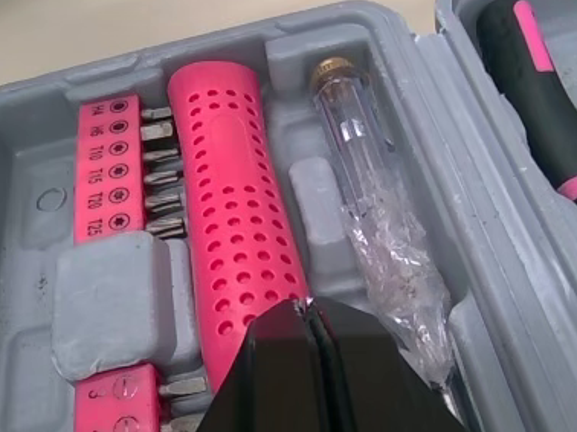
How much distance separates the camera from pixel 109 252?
12.4cm

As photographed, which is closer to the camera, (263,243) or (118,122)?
(263,243)

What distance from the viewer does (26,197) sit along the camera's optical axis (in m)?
0.155

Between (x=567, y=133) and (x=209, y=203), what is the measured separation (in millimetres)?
76

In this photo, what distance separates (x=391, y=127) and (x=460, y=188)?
0.025 m

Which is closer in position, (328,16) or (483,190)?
(483,190)

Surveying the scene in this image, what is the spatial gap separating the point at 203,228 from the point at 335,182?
1.26 inches

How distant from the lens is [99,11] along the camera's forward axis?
0.215 meters

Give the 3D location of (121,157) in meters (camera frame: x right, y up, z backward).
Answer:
(-0.040, 0.014, -0.144)

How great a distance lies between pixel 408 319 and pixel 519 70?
6.7 centimetres

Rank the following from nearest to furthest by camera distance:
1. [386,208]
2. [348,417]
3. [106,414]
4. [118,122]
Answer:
[348,417]
[106,414]
[386,208]
[118,122]

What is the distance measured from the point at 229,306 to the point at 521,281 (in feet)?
0.174

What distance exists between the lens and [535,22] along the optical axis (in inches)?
5.90

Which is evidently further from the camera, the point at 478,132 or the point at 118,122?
the point at 118,122

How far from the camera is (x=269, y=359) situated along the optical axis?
0.076 metres

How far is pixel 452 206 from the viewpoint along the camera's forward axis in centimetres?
12.1

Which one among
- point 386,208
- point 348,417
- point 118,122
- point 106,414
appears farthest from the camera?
point 118,122

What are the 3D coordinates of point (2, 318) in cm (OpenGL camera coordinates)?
(-6.7, -2.4, -13.4)

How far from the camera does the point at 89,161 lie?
0.474 feet

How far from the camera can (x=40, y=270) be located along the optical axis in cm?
14.2

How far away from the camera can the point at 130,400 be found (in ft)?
0.348

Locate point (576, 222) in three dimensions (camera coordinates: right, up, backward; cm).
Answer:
(5.4, -0.1, -11.7)
